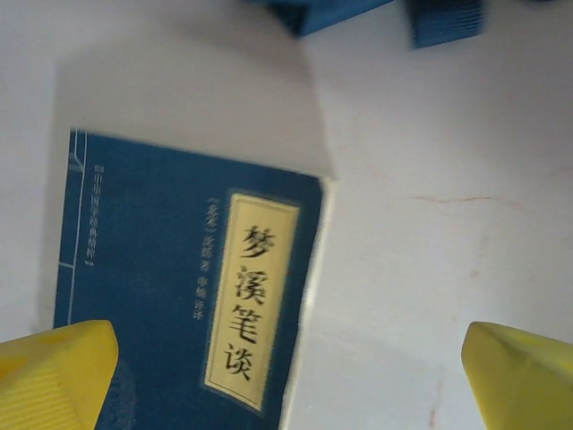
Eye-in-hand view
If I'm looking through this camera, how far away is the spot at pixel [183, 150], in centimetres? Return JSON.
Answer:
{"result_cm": 15.4}
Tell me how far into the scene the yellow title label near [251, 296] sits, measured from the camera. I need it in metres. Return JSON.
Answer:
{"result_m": 0.152}
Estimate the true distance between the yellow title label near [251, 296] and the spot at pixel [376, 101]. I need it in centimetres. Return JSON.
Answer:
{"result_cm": 10.2}
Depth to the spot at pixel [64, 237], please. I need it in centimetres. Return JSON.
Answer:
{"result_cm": 17.4}
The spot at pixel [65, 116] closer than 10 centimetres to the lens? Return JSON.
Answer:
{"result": false}
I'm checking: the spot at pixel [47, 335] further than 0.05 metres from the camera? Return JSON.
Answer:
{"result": true}
